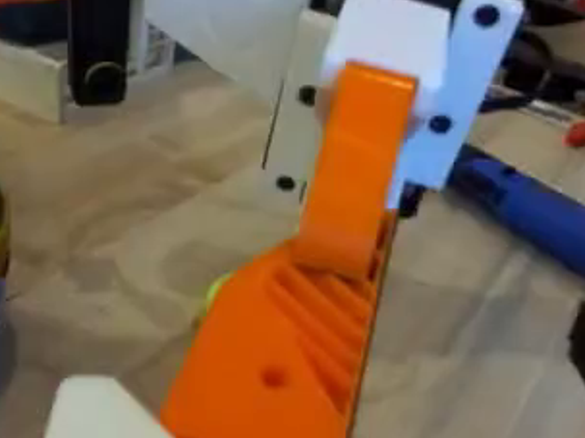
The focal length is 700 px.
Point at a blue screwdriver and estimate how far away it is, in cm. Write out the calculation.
Pixel: (576, 236)
Opposite edges: (534, 243), (566, 195)
Size in the image = sqrt((566 - 534)^2 + (243 - 195)^2) = 58 px
True size ≈ 4.5 cm
Depth = focal length * true size / size in the image = 700 * 4.5 / 58 = 54.3 cm
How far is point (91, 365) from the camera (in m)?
0.388
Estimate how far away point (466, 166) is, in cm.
62.0
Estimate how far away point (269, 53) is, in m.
0.268
